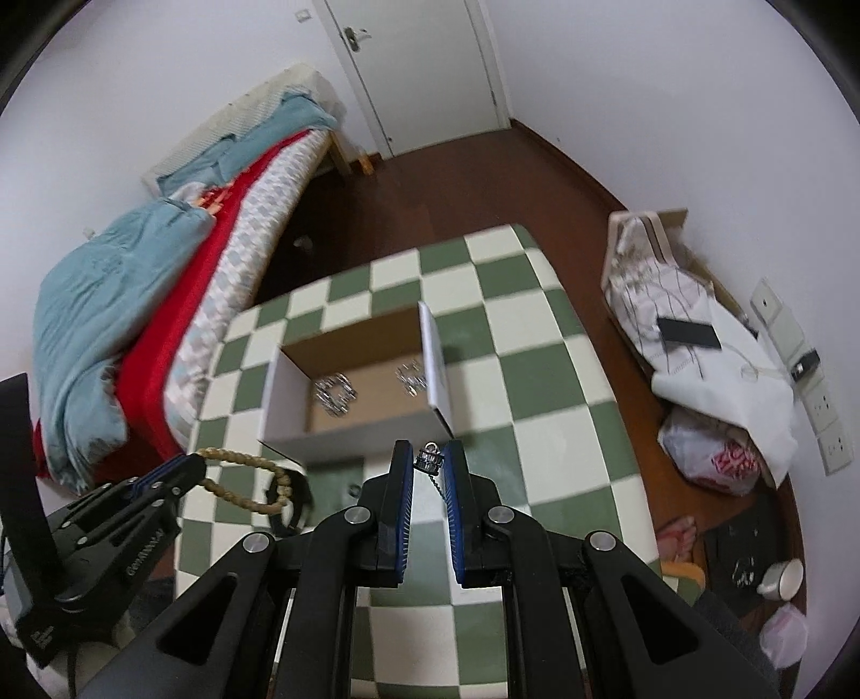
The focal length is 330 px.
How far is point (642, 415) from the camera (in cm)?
66.1
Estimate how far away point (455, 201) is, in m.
1.384
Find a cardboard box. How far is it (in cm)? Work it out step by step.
Position in the image: (368, 350)
Endpoints: (339, 328), (360, 456)
Apparent span = sqrt((360 - 339)^2 + (456 - 328)^2) = 130 px
True span ≈ 13.5 cm
Depth = focal length * true span / apparent span = 330 * 13.5 / 130 = 34.3 cm
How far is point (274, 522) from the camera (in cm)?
29.3
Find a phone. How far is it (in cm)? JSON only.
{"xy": [676, 331], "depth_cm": 52.8}
